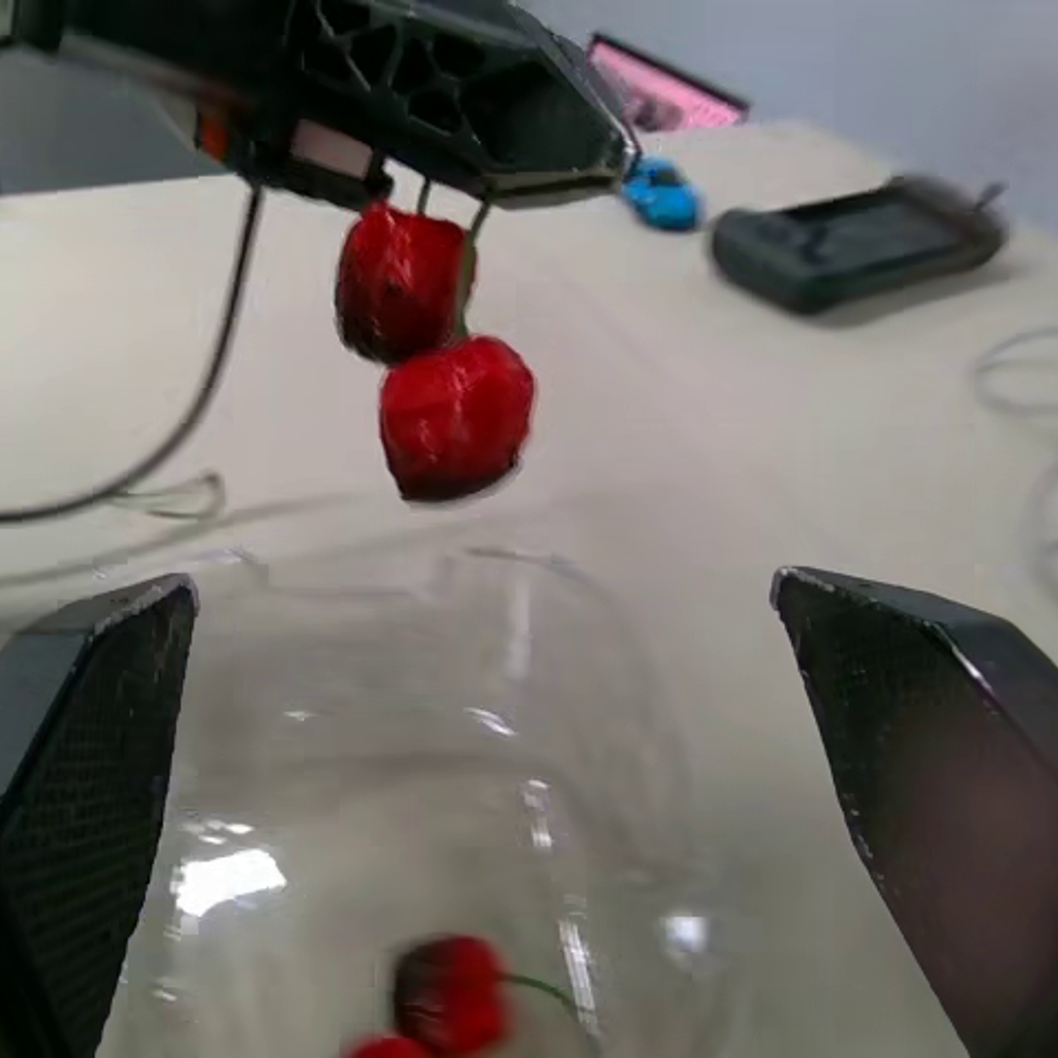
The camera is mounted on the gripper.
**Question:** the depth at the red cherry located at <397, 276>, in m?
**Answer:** The depth is 0.140 m.

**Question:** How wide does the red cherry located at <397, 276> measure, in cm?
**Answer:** That'd be about 2.1 cm.

